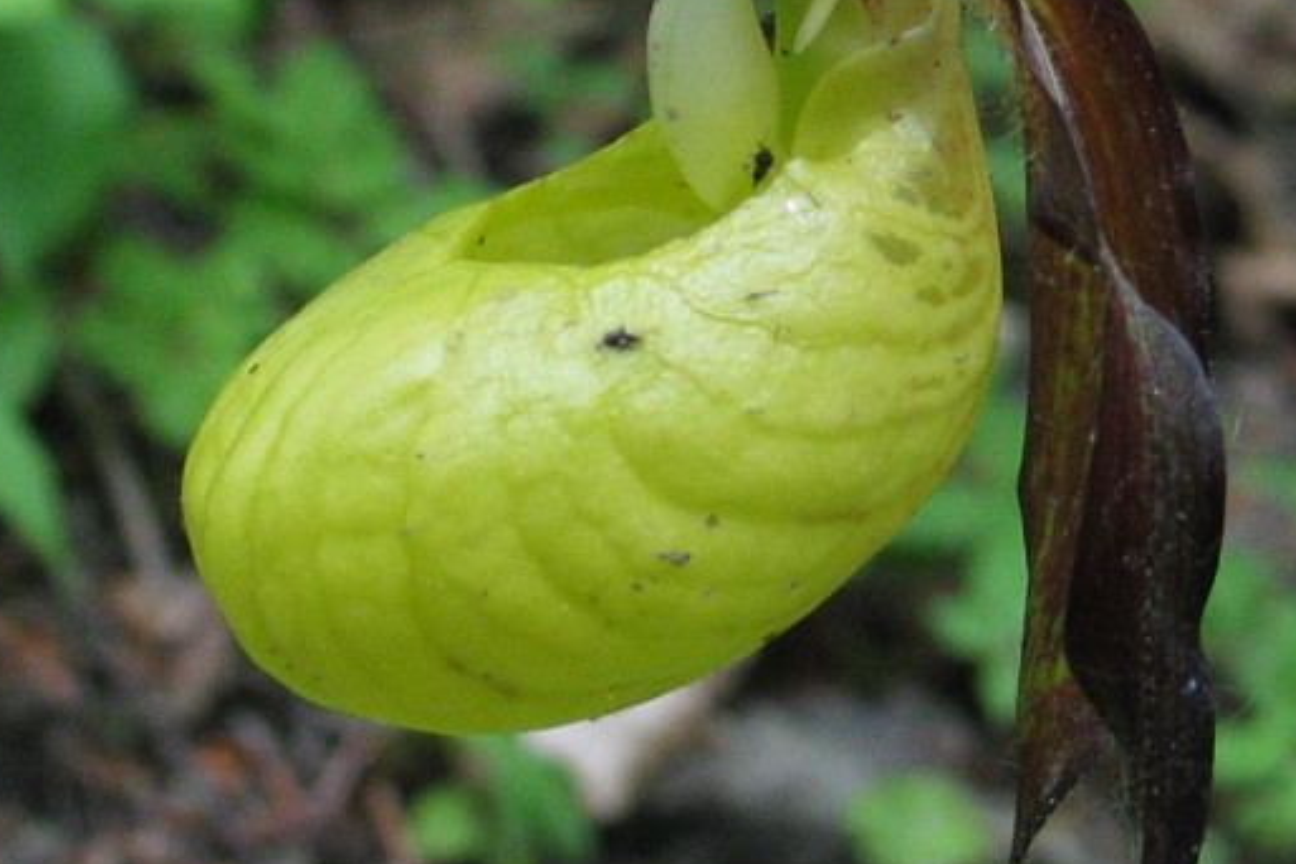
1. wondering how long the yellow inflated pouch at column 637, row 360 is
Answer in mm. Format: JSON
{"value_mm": 33}
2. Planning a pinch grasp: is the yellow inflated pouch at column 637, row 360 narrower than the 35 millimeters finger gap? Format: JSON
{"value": true}
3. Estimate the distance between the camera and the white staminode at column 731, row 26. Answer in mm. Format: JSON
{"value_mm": 138}
